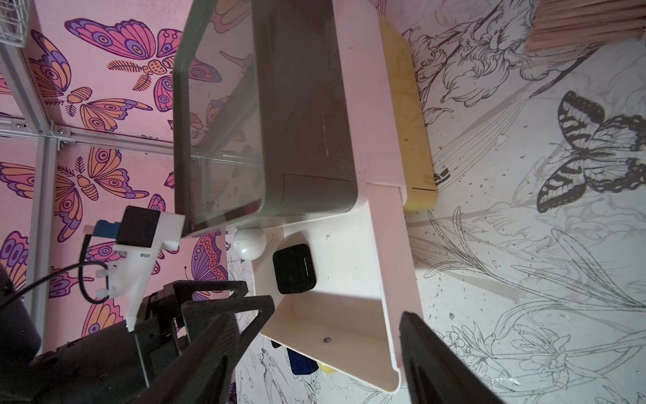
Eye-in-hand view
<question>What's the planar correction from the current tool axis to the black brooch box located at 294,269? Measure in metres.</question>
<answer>left 0.030 m and down 0.110 m</answer>
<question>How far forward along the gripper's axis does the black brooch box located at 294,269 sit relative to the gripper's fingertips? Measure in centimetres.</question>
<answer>~15.2 cm</answer>
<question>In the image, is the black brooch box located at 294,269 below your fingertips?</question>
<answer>no</answer>
